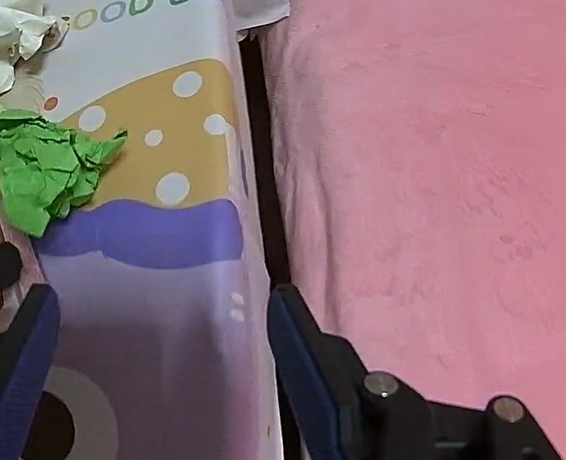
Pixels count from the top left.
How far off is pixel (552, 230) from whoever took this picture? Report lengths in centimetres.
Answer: 33.3cm
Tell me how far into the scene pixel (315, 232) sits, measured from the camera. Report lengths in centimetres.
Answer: 37.8cm
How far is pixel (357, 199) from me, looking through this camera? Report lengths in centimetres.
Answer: 36.1cm
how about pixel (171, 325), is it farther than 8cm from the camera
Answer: Yes
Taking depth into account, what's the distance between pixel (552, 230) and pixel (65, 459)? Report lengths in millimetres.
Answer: 368mm
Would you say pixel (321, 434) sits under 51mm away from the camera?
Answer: No
